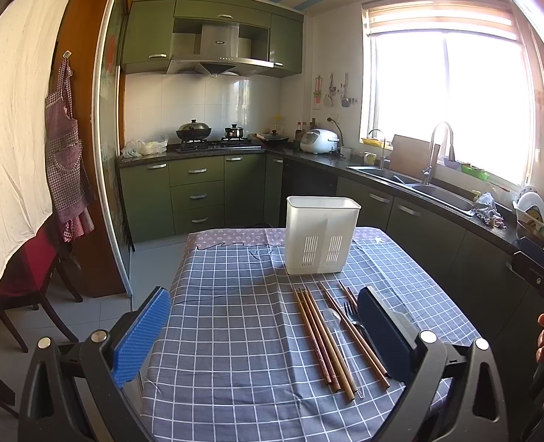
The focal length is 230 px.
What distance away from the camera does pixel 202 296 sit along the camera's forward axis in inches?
15.55

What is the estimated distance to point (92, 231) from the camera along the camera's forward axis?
0.991 meters

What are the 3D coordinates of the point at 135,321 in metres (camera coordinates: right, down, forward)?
(-0.056, 0.042, 0.074)

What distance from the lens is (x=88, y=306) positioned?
3.433 feet

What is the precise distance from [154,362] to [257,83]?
260.4 cm

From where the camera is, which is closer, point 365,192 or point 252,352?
point 252,352

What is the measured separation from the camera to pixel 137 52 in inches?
46.65

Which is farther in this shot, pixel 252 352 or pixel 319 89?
pixel 319 89

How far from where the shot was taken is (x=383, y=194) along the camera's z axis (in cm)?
102.8

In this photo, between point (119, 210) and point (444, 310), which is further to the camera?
point (119, 210)

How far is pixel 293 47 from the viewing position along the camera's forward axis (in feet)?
5.951

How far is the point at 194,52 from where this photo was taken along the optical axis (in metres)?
1.650

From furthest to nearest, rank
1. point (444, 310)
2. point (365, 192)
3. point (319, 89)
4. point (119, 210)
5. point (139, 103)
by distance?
point (319, 89), point (139, 103), point (119, 210), point (365, 192), point (444, 310)

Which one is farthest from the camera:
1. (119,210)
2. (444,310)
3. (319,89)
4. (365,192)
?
(319,89)

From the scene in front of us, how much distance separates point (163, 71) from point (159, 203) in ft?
4.317

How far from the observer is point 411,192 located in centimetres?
90.3

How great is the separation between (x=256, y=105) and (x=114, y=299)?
2.293 m

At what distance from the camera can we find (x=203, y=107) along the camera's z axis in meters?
2.002

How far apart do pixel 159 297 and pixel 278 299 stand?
1.082 feet

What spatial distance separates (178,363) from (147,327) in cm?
24.7

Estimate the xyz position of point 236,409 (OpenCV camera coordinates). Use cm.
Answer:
(-4.1, 23.2, 20.2)

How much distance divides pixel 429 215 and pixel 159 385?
106.1 centimetres

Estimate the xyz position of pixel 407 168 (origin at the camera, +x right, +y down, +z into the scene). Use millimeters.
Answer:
(929, -364, 1315)
